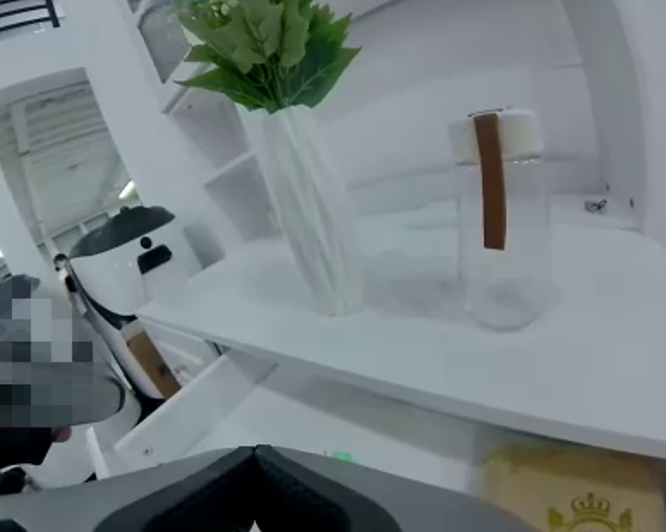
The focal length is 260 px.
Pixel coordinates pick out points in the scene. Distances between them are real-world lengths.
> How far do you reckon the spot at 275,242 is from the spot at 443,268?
Approx. 52.2 cm
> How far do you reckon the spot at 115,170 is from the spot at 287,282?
Approx. 469.2 cm
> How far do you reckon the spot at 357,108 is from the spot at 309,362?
Approx. 68.1 cm
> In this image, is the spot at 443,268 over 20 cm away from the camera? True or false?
True
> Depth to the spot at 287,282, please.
Approx. 42.4 cm
